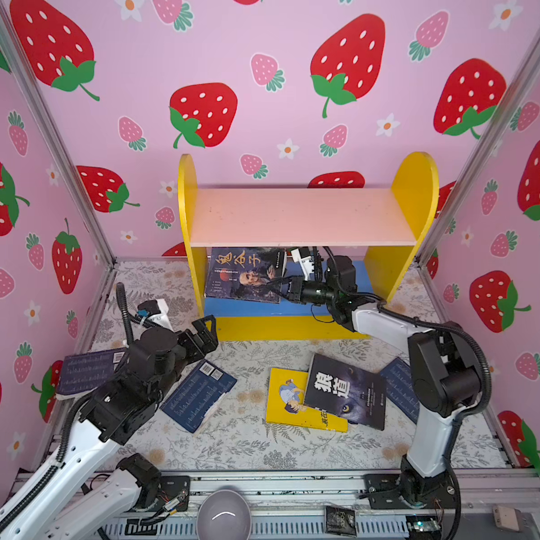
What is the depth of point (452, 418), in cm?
54.8
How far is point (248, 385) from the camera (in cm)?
92.8
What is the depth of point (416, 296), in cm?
113.7
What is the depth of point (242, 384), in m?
0.930
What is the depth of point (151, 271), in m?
1.208
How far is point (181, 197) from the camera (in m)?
0.639
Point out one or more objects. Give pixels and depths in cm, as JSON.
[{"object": "navy blue book", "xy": [206, 384], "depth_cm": 91.9}]
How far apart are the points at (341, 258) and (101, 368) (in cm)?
73.3
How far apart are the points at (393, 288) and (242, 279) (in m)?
0.387
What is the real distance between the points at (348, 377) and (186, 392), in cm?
44.8
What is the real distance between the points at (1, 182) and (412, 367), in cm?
92.6
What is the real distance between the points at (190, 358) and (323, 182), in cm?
71.8
